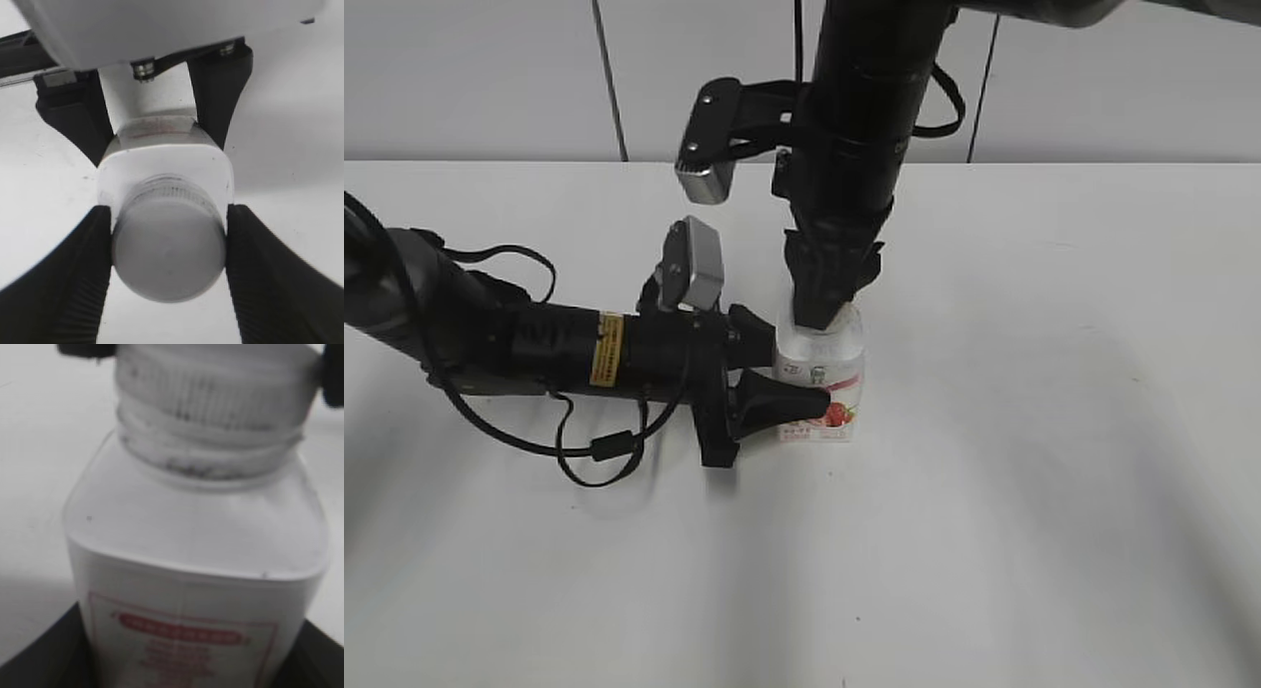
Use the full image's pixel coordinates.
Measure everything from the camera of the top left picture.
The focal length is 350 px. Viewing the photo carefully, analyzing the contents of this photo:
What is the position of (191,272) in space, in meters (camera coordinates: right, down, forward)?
(0.006, 0.032, 0.115)

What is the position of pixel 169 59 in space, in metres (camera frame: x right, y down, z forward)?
(-0.001, -0.046, 0.143)

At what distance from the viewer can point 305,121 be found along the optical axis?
232 millimetres

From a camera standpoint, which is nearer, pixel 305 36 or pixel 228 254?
pixel 228 254

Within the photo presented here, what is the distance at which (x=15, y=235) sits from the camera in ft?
0.817

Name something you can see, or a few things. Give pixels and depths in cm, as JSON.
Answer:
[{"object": "cap", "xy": [168, 251], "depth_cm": 11.3}]

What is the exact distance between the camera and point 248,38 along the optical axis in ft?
0.715

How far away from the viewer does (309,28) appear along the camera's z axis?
0.711ft

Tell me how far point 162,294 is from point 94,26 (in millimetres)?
86

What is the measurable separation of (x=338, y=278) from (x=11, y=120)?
254 mm

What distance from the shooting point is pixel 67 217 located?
0.246m

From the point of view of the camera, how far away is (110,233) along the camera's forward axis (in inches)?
4.48

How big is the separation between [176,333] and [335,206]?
5.90 inches

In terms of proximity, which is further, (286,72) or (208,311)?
(208,311)

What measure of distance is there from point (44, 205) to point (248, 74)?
16.5 centimetres

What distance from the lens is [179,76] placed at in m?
0.222

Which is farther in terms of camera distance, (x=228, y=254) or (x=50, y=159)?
(x=50, y=159)

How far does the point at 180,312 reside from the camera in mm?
268
